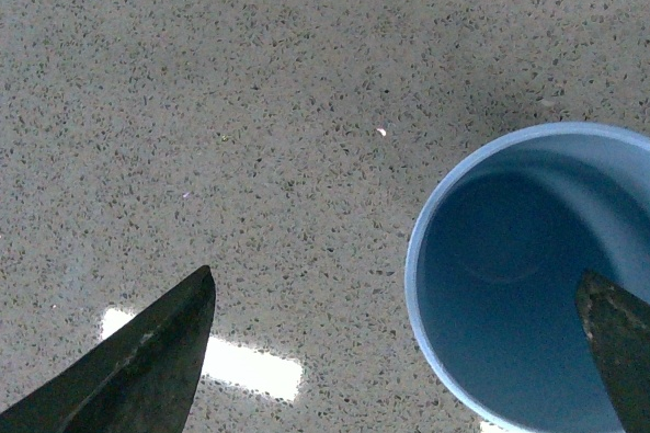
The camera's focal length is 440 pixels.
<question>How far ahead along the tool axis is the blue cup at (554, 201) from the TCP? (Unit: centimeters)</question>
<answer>Close to 9.1 cm.</answer>
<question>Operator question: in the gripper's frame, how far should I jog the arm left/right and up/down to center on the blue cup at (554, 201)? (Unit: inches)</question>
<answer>The gripper should go 3.3 in to the right and 1.3 in down.</answer>
